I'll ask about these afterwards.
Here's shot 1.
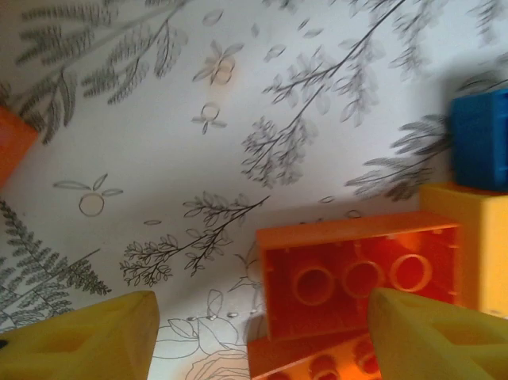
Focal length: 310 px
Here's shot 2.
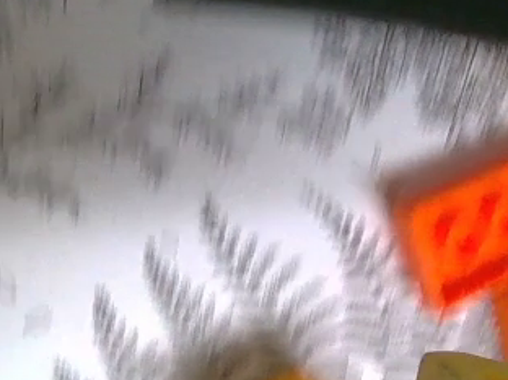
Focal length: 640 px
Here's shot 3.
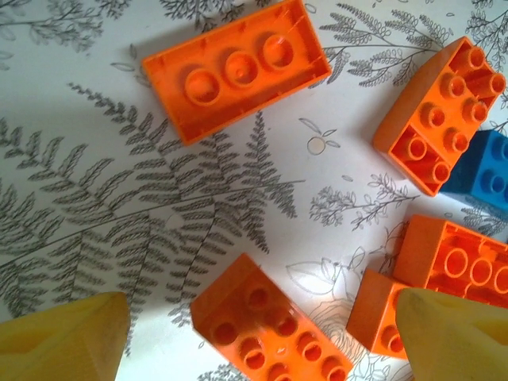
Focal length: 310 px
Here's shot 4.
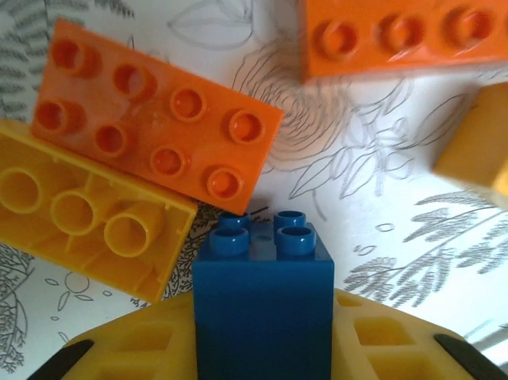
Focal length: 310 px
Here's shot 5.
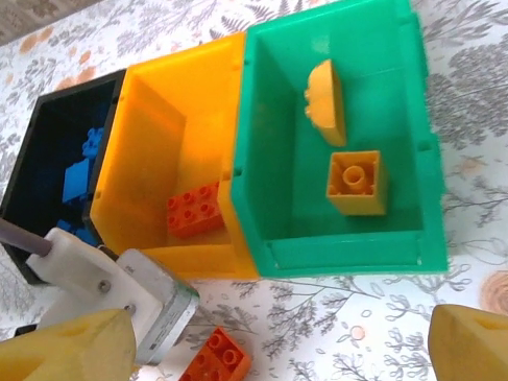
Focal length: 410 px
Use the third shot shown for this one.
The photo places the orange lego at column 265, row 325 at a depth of four inches.
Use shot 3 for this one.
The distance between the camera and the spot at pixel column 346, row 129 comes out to five inches.
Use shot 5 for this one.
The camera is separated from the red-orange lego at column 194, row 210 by thirteen inches.
